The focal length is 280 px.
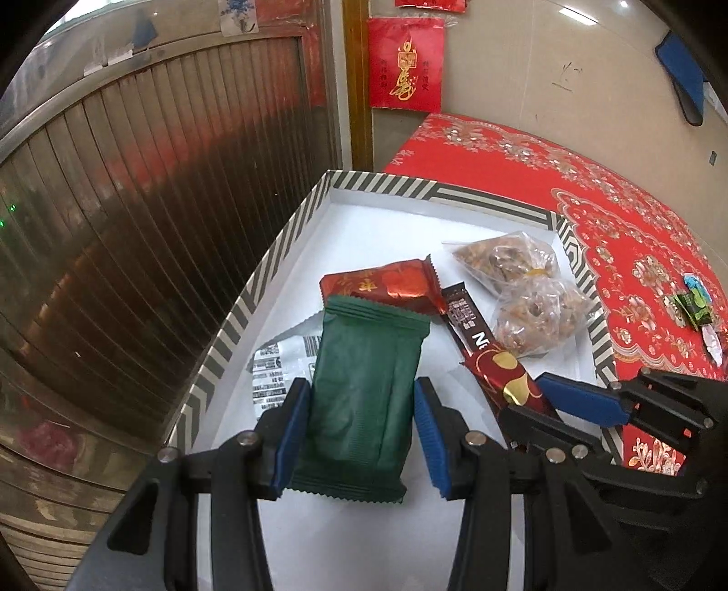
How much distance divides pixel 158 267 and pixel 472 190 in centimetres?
35.1

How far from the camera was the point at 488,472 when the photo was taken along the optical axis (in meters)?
0.062

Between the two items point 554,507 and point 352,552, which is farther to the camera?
point 352,552

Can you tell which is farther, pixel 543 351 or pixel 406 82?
pixel 406 82

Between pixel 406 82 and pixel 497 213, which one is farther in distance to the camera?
pixel 406 82

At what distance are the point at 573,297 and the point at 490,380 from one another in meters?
0.084

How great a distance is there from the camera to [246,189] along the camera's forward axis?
38.5 centimetres

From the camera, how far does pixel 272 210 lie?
47.0 cm

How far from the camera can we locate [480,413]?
137 millimetres

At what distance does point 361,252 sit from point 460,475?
176mm

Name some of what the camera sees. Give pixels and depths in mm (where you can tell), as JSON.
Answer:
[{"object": "striped-rim white box", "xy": [282, 252], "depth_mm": 182}, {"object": "dark green snack packet", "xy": [364, 400], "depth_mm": 114}, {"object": "small green packet", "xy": [694, 307]}, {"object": "red foil packet", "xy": [382, 286], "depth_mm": 160}, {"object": "white printed wrapper", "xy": [280, 363], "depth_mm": 133}]

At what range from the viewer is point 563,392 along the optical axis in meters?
0.112

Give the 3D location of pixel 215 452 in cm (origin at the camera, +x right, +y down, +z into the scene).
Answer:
(-4.6, 4.5, 7.3)

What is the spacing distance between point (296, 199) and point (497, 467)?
0.578 metres

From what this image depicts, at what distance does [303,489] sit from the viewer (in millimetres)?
100

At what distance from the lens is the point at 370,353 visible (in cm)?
12.3

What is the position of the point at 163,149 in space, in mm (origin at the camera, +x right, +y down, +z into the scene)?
(-223, -186, 217)

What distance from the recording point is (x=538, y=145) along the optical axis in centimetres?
42.2
